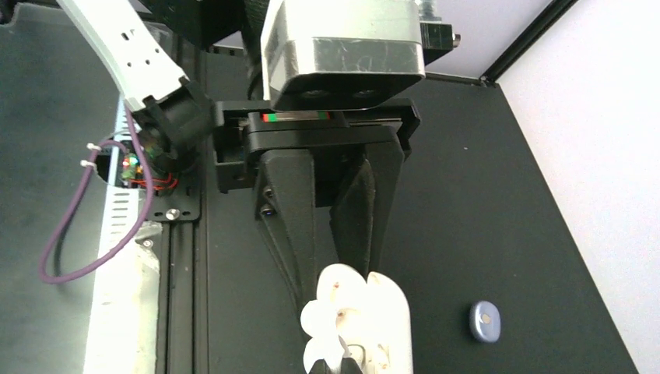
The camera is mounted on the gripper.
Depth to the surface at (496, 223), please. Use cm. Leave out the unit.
64.3
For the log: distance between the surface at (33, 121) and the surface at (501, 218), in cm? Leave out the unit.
78.9
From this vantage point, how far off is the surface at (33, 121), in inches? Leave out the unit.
18.3
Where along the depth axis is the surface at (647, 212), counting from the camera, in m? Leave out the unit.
0.591
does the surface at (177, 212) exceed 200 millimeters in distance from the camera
Yes.
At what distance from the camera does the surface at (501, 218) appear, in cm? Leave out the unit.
65.4
